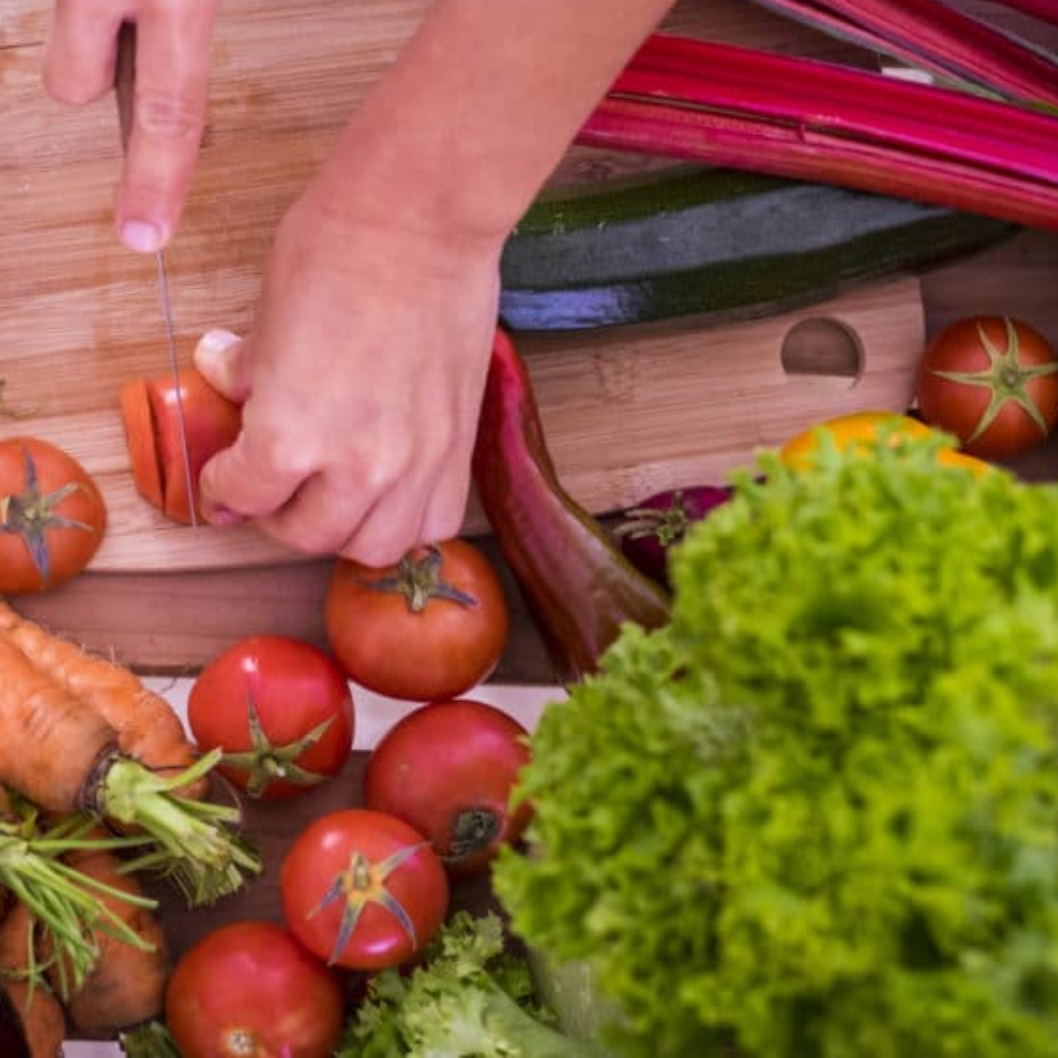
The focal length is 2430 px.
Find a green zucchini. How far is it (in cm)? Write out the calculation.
Position in the image: (712, 248)
Edges: (502, 264), (1009, 226)
Apparent span = sqrt((1009 - 502)^2 + (264 - 226)^2) = 508 px
Actual span: about 19.9 cm
Distance from the camera = focal length * actual span / apparent span = 2430 * 19.9 / 508 = 95.2 cm
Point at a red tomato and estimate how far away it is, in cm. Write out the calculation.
Position in the image: (451, 780)
Edges: (417, 710), (491, 864)
Apparent span = sqrt((491 - 417)^2 + (864 - 710)^2) = 171 px
Actual span: about 6.4 cm
Distance from the camera = focal length * actual span / apparent span = 2430 * 6.4 / 171 = 90.9 cm
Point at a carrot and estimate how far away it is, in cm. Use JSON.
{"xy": [16, 712], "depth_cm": 91.5}
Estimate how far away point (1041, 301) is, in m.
0.997
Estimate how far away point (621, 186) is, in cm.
97.0
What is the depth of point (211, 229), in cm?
96.0
